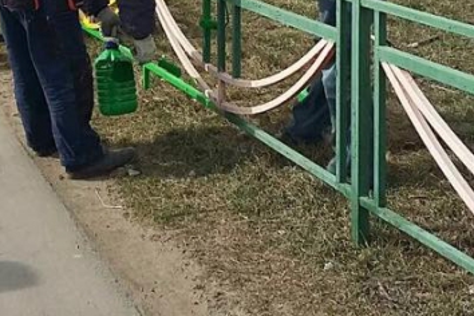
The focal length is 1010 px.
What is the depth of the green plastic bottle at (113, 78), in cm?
510.5
